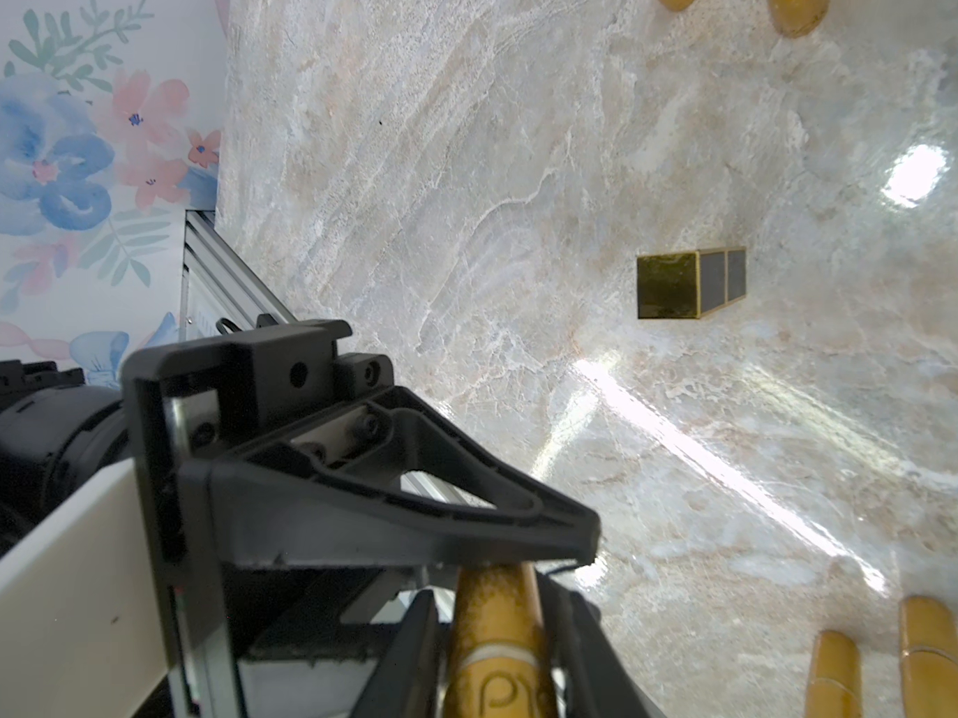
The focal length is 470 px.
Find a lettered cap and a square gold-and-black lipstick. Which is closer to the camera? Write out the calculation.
Lettered cap: at (504, 695), depth ≈ 7.6 cm
Square gold-and-black lipstick: at (690, 281), depth ≈ 16.3 cm
Compare the depths: 7.6 < 16.3
Closer to the camera: lettered cap
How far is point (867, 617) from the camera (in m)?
0.211
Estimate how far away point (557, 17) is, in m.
0.255
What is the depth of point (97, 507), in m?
0.099
